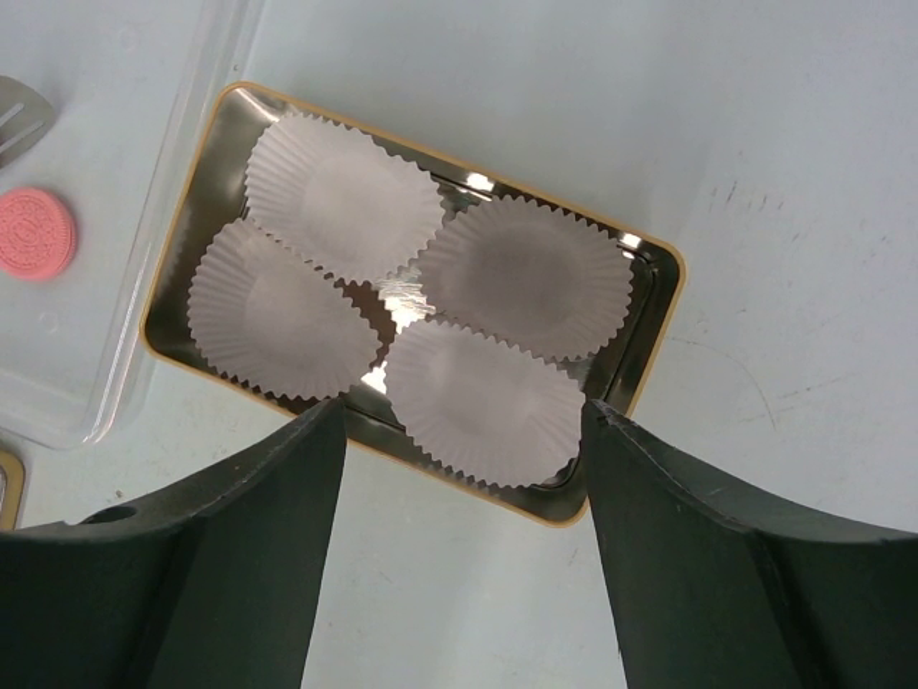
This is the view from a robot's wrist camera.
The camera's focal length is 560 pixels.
The distance separating the round pink embossed cookie near (x=36, y=223) from the fingertips is 25.4 centimetres.
Relative to my fingers, the tray near (x=613, y=376) is on my right.
Depth-wise, along the approach, the tray near (x=613, y=376) lies in front of the fingers by 5.6 centimetres.
